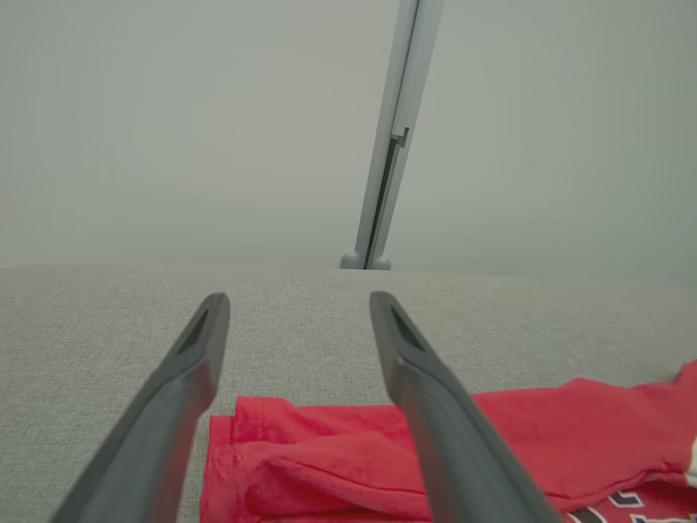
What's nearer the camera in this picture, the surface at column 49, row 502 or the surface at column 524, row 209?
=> the surface at column 49, row 502
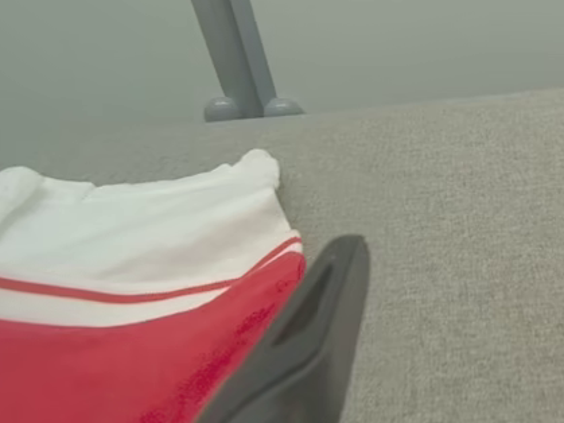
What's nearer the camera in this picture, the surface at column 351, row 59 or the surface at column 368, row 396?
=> the surface at column 368, row 396
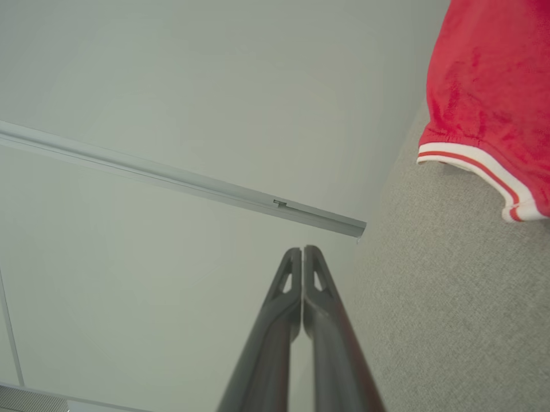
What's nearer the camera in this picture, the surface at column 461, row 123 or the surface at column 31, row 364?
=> the surface at column 461, row 123
